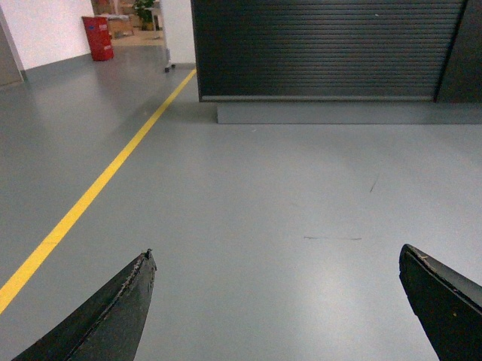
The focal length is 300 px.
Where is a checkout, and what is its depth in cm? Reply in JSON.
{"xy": [324, 50], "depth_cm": 157.6}
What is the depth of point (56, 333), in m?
0.067
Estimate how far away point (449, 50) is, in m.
1.578
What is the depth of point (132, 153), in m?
1.488
